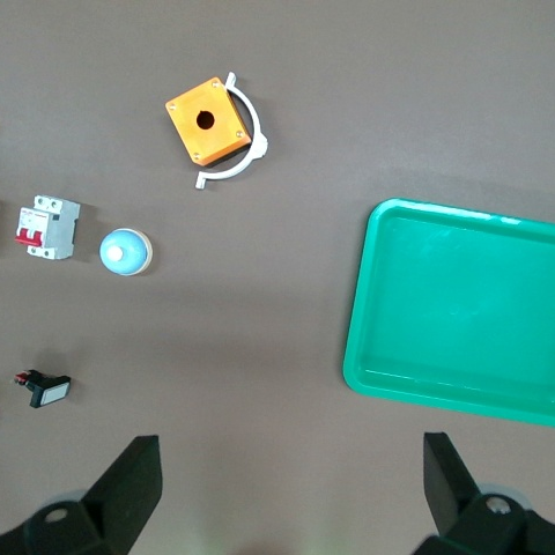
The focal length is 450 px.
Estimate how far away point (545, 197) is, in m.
0.583
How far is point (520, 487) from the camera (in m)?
0.635
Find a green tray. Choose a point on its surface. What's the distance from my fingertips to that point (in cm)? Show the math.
Where the fingertips would meet: pixel (292, 442), depth ≈ 16.4 cm
Green tray: pixel (482, 311), depth ≈ 60.4 cm
Forward = object depth - fingertip depth = 60.4 - 16.4 = 44.0 cm
Right of the fingertips ≈ 22.8 cm
Down from the fingertips ≈ -1.6 cm
Total distance = sqrt(forward^2 + right^2 + down^2) = sqrt(44.0^2 + 22.8^2 + (-1.6)^2) = 49.6 cm
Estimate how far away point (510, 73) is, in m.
0.565
